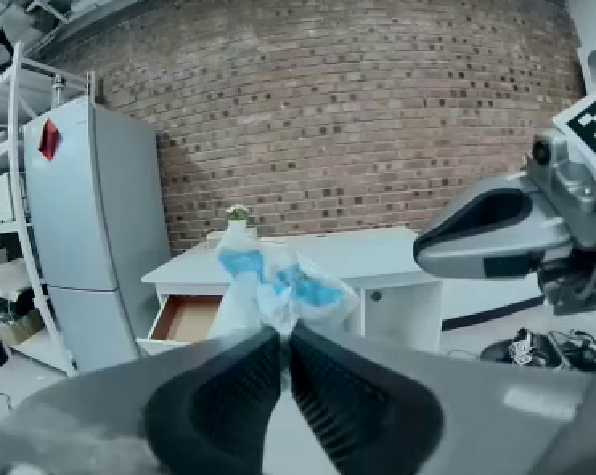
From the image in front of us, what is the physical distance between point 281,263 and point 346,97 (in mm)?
1339

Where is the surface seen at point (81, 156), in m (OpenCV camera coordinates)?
(-0.865, -0.301, 0.714)

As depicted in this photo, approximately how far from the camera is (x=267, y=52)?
1.11 m

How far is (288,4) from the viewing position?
1.02 m

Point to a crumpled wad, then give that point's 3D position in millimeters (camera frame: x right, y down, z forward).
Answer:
[278, 281], at (-8, 20, 109)

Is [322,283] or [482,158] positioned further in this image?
[482,158]

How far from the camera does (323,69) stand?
1.13 metres

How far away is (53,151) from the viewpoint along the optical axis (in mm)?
700

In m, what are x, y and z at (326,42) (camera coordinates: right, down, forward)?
(0.183, -1.073, 1.087)

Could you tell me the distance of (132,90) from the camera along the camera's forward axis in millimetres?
1168

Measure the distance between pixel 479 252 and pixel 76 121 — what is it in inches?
48.57

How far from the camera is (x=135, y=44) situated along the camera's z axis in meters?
1.08

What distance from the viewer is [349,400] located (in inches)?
3.08

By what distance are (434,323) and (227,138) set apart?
1347mm

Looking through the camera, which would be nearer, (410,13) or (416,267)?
(416,267)

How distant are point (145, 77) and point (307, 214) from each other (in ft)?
4.42

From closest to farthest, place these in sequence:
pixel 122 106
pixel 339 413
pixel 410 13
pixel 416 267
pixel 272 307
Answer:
pixel 339 413 < pixel 272 307 < pixel 416 267 < pixel 410 13 < pixel 122 106

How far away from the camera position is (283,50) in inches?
43.48
